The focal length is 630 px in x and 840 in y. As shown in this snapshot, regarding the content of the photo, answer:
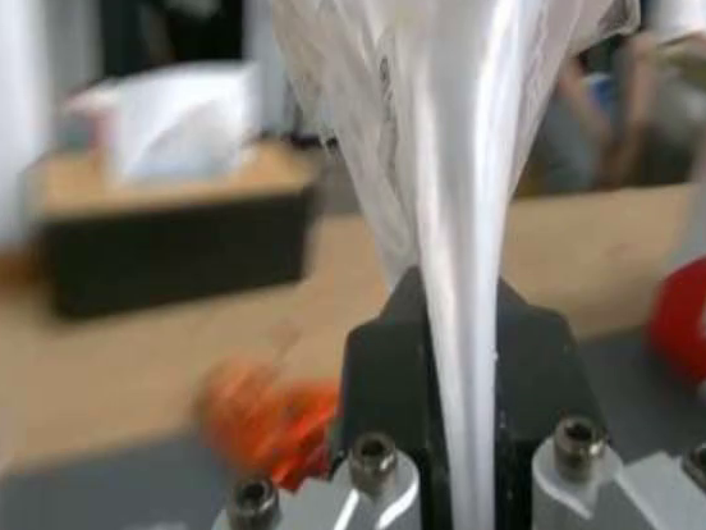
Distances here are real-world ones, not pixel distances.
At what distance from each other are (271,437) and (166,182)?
0.208 meters

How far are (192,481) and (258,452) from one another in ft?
0.159

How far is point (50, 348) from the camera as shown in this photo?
521 millimetres

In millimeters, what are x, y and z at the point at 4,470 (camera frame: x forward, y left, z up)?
(425, 229, -102)

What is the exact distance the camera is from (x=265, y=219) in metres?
0.555

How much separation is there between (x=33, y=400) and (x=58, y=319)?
88 mm

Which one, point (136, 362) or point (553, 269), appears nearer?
point (136, 362)

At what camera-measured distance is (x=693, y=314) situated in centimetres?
51.2

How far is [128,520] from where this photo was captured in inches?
15.84

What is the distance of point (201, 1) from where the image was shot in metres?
2.512

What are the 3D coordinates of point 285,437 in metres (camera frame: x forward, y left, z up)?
(0.433, 0.045, -0.089)

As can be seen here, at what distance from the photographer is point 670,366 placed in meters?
0.581

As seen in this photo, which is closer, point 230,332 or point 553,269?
point 230,332

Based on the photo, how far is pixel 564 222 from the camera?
82.1 centimetres

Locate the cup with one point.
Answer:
(452, 74)

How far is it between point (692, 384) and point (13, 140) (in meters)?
0.598

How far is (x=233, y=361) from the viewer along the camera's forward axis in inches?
21.06
